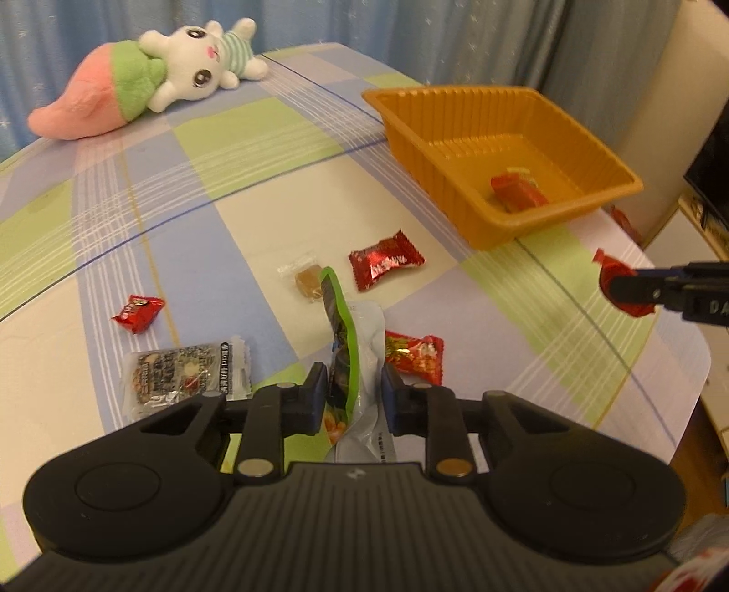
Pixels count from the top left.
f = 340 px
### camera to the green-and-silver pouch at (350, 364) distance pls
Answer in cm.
13.7 cm

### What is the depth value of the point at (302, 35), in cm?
58.2 cm

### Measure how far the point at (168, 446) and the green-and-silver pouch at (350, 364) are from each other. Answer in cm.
8.5 cm

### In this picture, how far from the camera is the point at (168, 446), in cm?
6.1 cm

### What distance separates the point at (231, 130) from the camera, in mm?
352 mm

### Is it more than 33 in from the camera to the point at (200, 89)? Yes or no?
No

